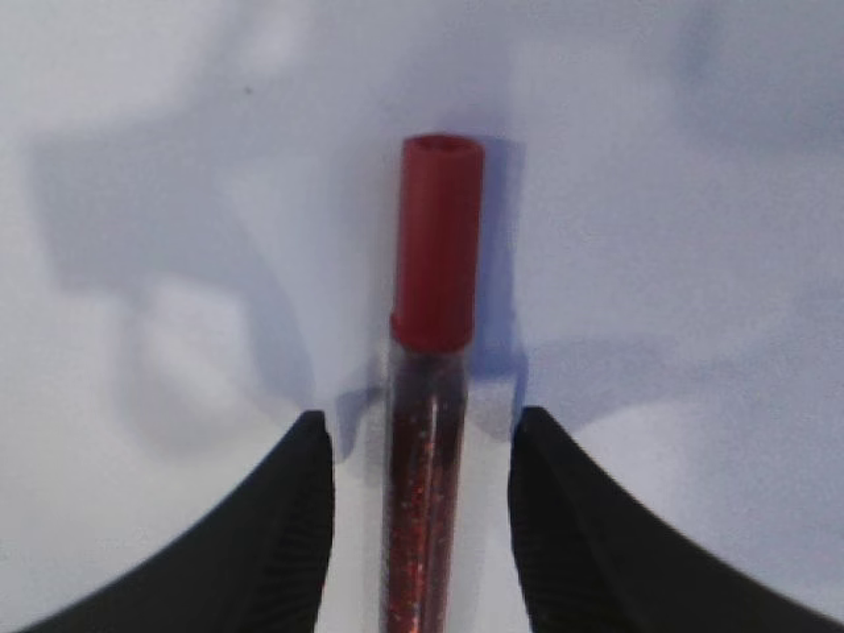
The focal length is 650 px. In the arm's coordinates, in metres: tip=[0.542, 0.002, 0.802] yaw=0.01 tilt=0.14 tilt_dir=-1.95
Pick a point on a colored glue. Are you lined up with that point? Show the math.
Colored glue: pixel (430, 397)
Where the gripper would land: (418, 428)
Error right in the image ≈ 0.002 m
Error up in the image ≈ 0.012 m
Image right, in the arm's axes = (cos(yaw), sin(yaw)) = (cos(0.01), sin(0.01)) = (1.000, 0.010)
Image up, in the arm's axes = (-sin(yaw), cos(yaw)) = (-0.010, 1.000)
Move = error right × image right + error up × image up = 0.002 × (1.000, 0.010) + 0.012 × (-0.010, 1.000) = (0.002, 0.012) m
Target = tip + move = (0.542, 0.002) + (0.002, 0.012) = (0.544, 0.014) m
Length of the move = √(0.002² + 0.012²) = 0.012 m
Lined up (within 0.02 m)? 0.012 < 0.02, so yes
